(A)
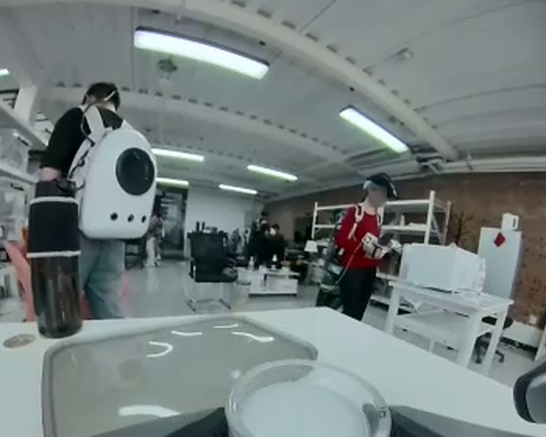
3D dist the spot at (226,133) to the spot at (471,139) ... 4.23 meters
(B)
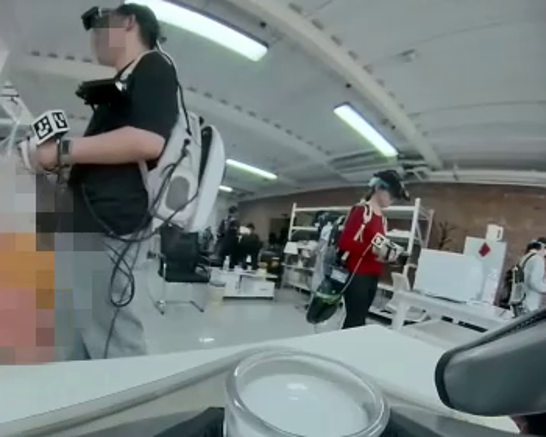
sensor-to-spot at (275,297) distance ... 4.11 meters
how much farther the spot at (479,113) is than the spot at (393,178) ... 0.84 meters
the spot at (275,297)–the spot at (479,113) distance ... 4.14 meters
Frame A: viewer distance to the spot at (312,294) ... 4.38 meters
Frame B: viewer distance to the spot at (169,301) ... 2.85 meters
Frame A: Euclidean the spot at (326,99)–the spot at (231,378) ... 3.58 meters
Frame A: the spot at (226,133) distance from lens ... 4.74 meters
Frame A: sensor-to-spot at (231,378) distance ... 0.25 meters
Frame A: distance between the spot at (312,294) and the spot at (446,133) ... 3.64 meters
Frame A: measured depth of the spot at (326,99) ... 3.22 meters
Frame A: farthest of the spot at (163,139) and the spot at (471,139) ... the spot at (163,139)
